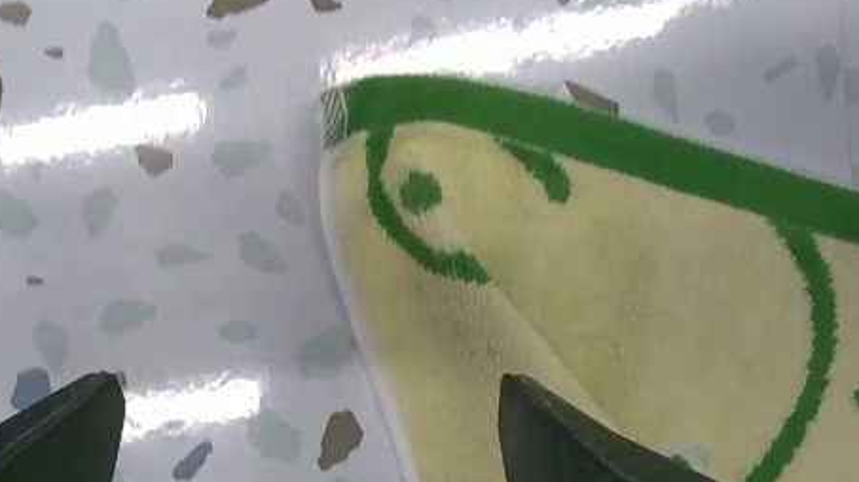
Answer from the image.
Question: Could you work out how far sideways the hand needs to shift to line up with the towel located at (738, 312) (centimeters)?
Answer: 12.6 cm right or so.

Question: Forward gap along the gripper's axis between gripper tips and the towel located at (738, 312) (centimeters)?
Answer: Roughly 5.6 cm ahead of the tips.

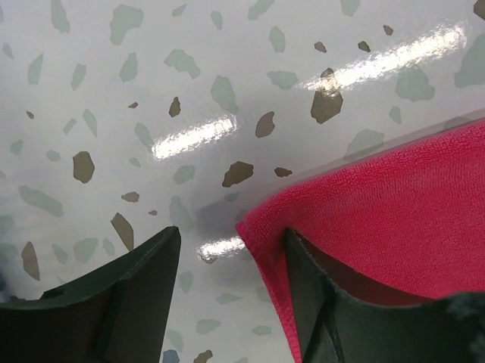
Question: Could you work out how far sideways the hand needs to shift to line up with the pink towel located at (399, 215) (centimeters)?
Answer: 8.3 cm right or so.

